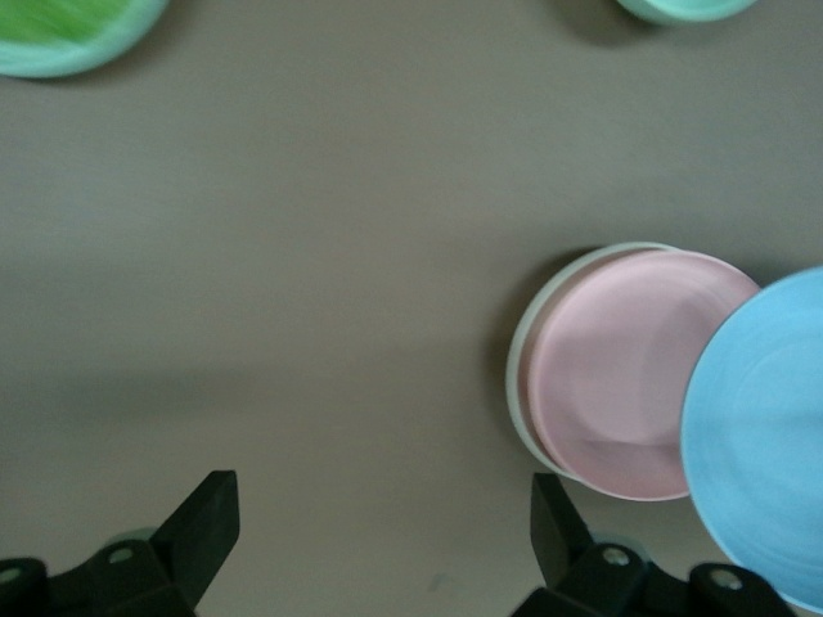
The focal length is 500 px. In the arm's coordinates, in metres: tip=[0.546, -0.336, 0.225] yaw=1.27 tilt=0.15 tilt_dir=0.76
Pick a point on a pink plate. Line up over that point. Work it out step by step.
Pink plate: pixel (621, 341)
Going straight down, the gripper lands at: (364, 352)
Error right in the image: about 0.189 m
Error up in the image: about 0.006 m
Image right, in the arm's axes = (cos(yaw), sin(yaw)) = (cos(1.27), sin(1.27)) = (0.296, 0.955)
Image up, in the arm's axes = (-sin(yaw), cos(yaw)) = (-0.955, 0.296)
Move = error right * image right + error up * image up = 0.189 * (0.296, 0.955) + 0.006 * (-0.955, 0.296) = (0.050, 0.182) m
Target = tip + move = (0.546, -0.336) + (0.050, 0.182) = (0.596, -0.154) m
Length of the move = sqrt(0.050^2 + 0.182^2) = 0.189 m
Lined up to begin with (within 0.02 m)? 0.189 >= 0.02, so no
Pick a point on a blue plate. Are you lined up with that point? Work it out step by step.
Blue plate: pixel (752, 410)
Going straight down, the gripper lands at: (364, 352)
Error right in the image: about 0.248 m
Error up in the image: about -0.031 m
Image right, in the arm's axes = (cos(yaw), sin(yaw)) = (cos(1.27), sin(1.27)) = (0.296, 0.955)
Image up, in the arm's axes = (-sin(yaw), cos(yaw)) = (-0.955, 0.296)
Move = error right * image right + error up * image up = 0.248 * (0.296, 0.955) + (-0.031) * (-0.955, 0.296) = (0.103, 0.228) m
Target = tip + move = (0.546, -0.336) + (0.103, 0.228) = (0.649, -0.108) m
Length of the move = sqrt(0.103^2 + 0.228^2) = 0.250 m
Lined up (within 0.02 m)? 0.250 >= 0.02, so no
